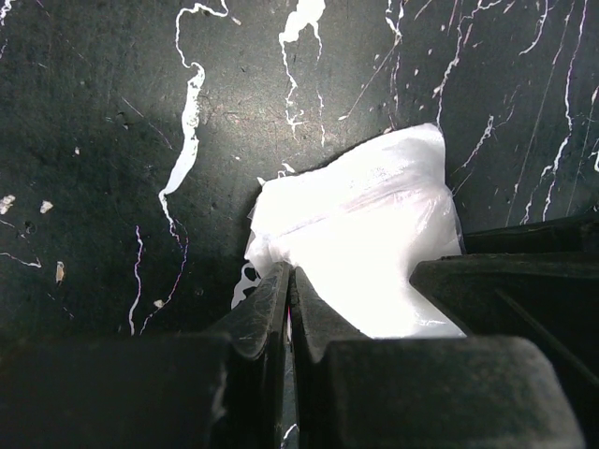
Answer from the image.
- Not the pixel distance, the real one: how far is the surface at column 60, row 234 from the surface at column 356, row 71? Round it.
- 5 inches
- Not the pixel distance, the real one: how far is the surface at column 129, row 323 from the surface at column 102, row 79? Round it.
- 4 inches
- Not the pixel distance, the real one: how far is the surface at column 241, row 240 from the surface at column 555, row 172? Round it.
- 7 inches
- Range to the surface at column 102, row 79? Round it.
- 5 inches
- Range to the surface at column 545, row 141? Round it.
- 7 inches
